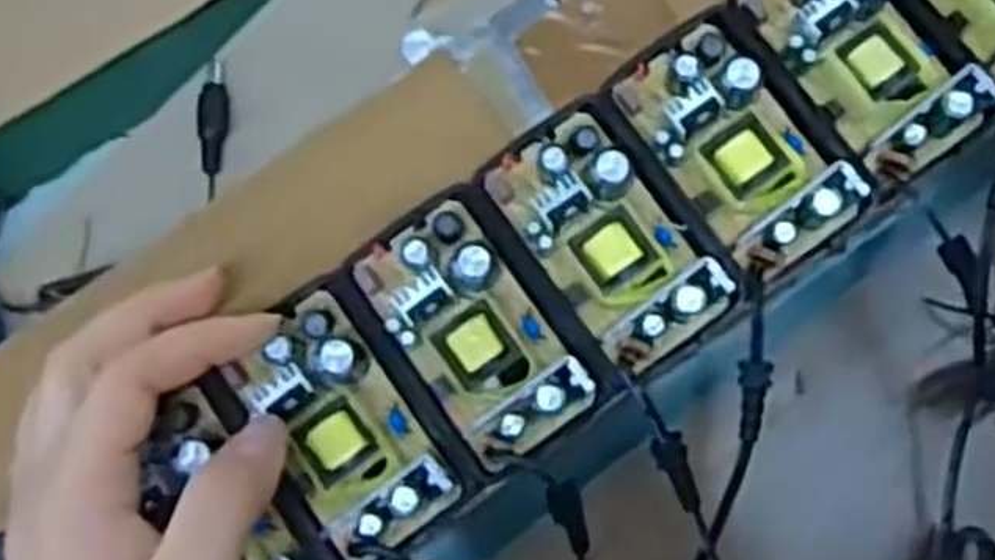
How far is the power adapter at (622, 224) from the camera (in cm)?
35.5
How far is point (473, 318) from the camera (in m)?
0.337
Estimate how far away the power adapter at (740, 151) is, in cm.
35.9
